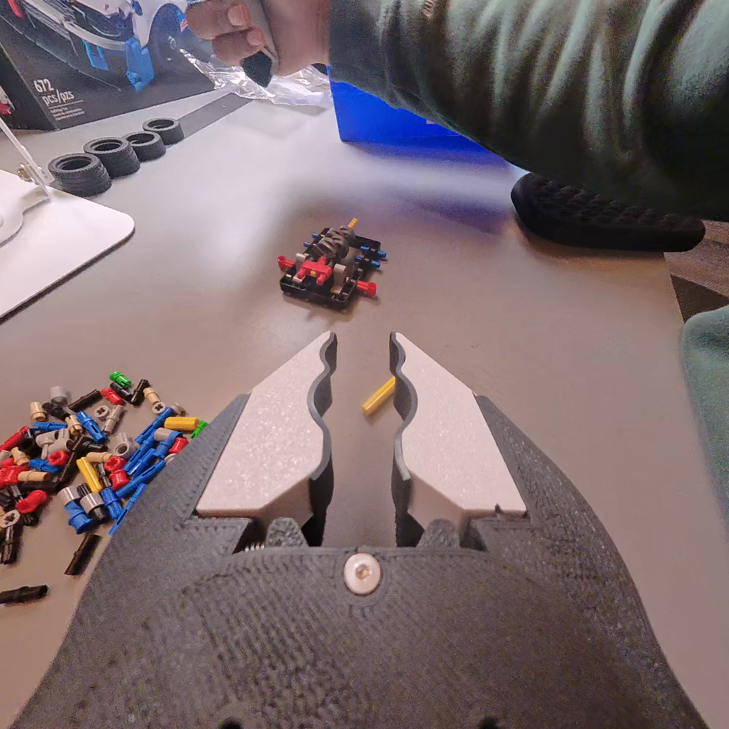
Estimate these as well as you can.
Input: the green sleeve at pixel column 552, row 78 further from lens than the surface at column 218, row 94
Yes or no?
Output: No.
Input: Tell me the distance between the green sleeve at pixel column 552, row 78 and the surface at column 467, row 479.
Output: 0.283 metres.
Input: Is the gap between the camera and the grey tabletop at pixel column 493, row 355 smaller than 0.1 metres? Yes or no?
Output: No.
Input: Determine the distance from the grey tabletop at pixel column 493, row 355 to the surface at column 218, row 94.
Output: 0.595 metres.
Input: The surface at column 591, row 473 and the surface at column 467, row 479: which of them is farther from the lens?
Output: The surface at column 591, row 473.
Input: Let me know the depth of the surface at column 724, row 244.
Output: 1.607 metres.
